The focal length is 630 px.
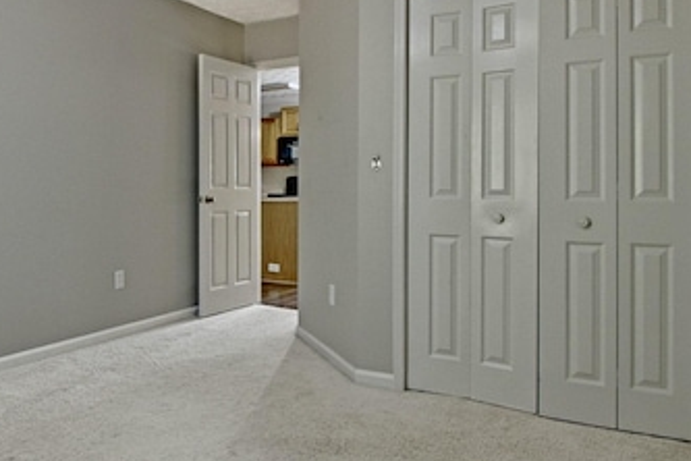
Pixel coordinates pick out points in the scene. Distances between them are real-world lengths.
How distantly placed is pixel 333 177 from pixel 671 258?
1773 mm

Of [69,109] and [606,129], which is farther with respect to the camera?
[69,109]

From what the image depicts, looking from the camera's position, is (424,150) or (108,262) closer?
(424,150)

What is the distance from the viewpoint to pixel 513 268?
319cm

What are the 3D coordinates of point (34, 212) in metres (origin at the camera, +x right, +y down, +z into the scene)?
(-1.90, -0.11, 3.56)

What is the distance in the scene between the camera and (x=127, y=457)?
7.80ft

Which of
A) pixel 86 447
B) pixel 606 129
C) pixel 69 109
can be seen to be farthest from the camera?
pixel 69 109

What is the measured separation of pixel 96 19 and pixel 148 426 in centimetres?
273

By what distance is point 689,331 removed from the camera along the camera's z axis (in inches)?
115

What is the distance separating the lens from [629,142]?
2954 millimetres

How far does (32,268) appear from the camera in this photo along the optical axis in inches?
140

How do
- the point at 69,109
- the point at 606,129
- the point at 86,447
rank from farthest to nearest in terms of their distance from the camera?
the point at 69,109 > the point at 606,129 > the point at 86,447

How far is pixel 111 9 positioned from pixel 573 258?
3.25 m

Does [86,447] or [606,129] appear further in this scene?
[606,129]

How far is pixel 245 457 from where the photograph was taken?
8.04ft

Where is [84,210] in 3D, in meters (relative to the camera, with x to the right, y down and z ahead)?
(-1.73, -0.13, 3.91)

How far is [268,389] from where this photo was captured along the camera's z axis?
10.9 feet

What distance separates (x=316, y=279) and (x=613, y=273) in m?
1.80

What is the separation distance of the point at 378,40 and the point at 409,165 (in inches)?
27.3

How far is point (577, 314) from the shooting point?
308 centimetres

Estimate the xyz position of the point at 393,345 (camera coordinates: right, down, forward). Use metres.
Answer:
(0.22, 0.60, 3.43)

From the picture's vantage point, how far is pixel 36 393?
3.05 m

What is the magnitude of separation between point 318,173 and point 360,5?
3.66 feet
